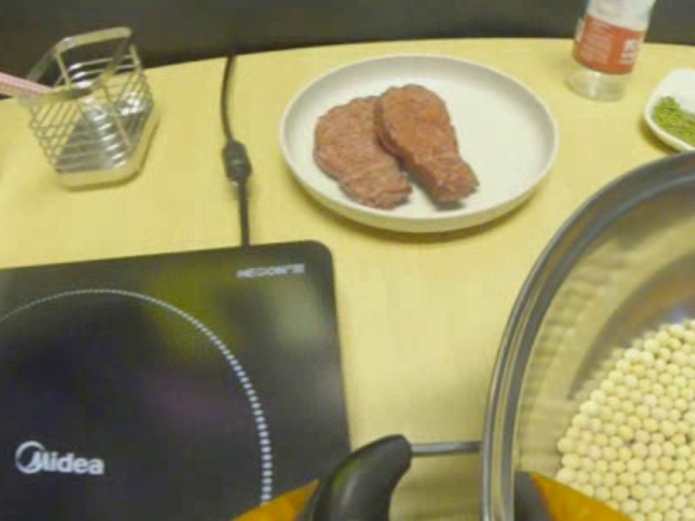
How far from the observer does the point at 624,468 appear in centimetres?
15.8

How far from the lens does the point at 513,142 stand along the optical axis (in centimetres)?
32.5

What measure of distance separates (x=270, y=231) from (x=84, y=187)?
0.14 metres

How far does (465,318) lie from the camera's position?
24.5 centimetres

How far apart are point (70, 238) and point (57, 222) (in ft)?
0.07

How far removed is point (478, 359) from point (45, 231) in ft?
0.88

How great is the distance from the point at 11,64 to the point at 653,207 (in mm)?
568

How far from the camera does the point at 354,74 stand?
36.3cm

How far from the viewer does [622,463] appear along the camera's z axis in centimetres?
15.9

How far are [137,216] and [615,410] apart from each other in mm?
275

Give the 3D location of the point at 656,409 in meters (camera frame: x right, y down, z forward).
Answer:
(0.112, 0.064, 0.171)

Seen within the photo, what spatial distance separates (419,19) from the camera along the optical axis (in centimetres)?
45.1

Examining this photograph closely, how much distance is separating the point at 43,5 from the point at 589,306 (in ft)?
1.70

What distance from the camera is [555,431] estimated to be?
16.2 cm

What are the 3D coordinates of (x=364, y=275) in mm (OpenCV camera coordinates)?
(8, 9, 267)

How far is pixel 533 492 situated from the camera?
115 millimetres

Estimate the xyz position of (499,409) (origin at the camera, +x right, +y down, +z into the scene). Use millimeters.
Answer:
(34, 39, 119)

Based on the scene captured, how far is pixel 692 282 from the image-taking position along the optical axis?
0.18m
